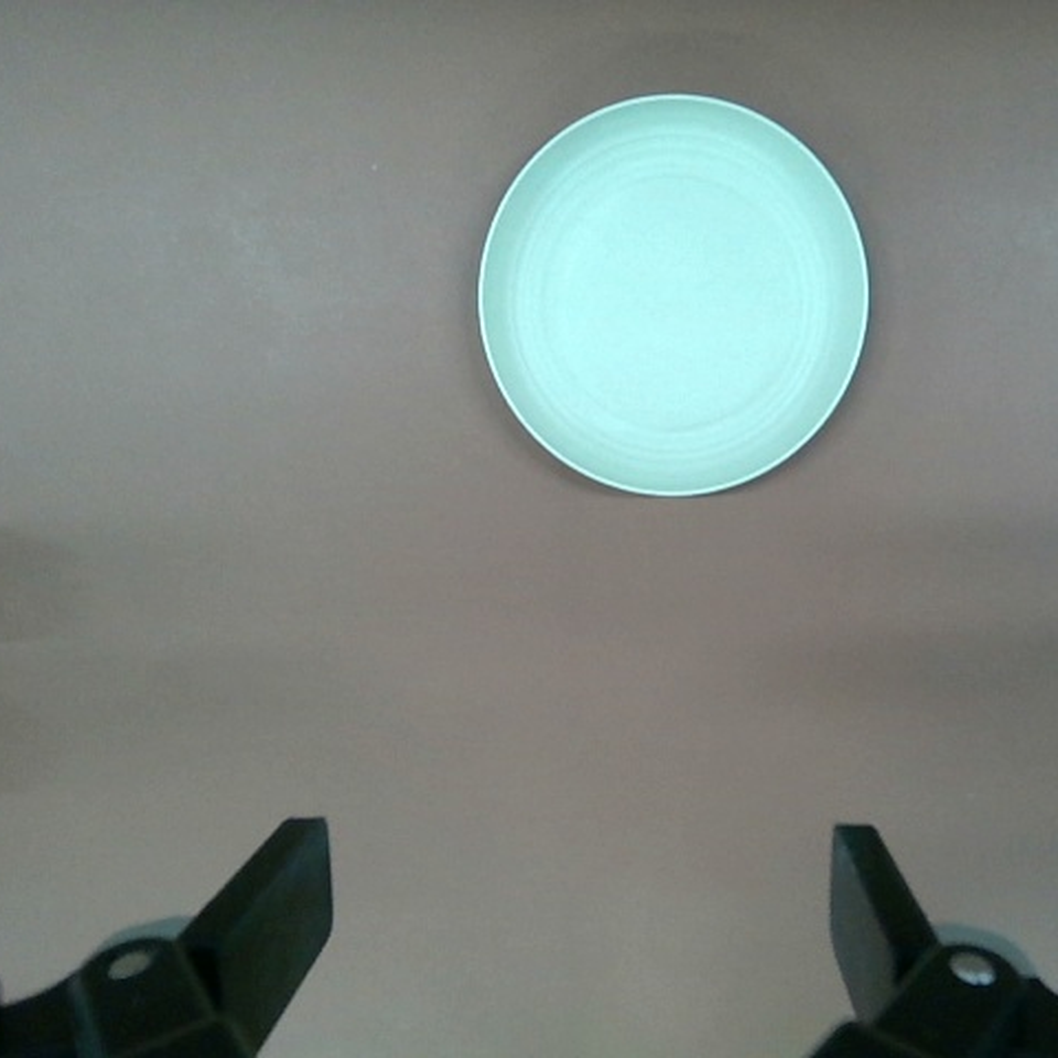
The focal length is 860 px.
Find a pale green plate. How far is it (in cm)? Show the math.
Location: (675, 281)
Opposite edges: (673, 95), (673, 494)
Size in pixels = 494 - 95 = 399 px
Real size ≈ 22.6 cm
Depth = focal length * real size / size in pixels = 860 * 22.6 / 399 = 48.7 cm
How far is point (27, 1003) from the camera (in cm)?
10.7
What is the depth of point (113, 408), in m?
0.54
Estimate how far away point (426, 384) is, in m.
0.53
